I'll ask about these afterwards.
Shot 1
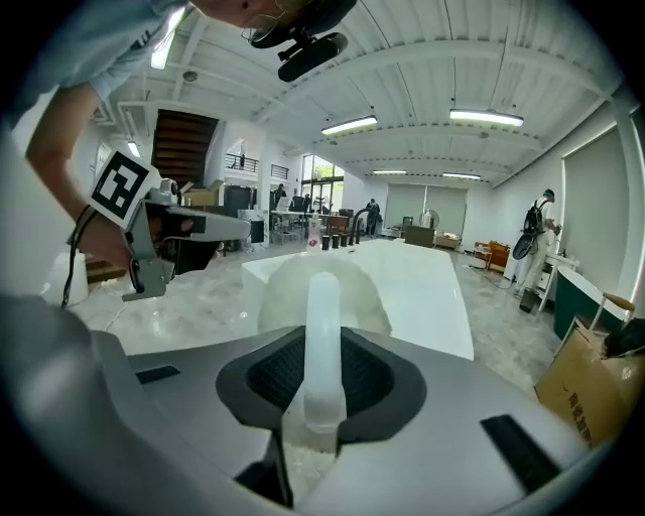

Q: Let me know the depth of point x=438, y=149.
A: 3.02 m
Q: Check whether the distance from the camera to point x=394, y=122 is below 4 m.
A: yes
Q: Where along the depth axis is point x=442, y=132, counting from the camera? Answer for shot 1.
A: 2.10 m
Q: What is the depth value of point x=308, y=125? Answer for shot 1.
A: 3.01 m
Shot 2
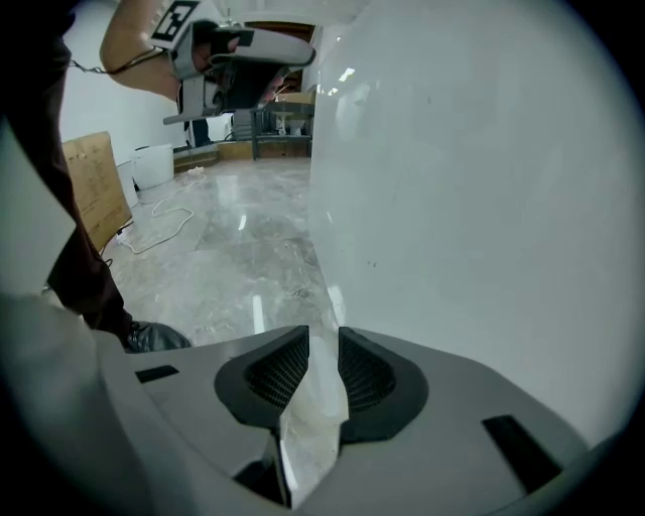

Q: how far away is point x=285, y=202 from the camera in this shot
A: 0.85 m
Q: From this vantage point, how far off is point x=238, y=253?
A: 0.50 m
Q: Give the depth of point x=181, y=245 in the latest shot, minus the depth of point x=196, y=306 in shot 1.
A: -0.55 m
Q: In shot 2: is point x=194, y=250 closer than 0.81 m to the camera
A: yes
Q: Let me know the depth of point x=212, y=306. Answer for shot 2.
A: 0.34 m
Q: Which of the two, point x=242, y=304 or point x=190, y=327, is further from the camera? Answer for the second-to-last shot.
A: point x=242, y=304
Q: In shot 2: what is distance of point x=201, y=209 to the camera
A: 0.73 m
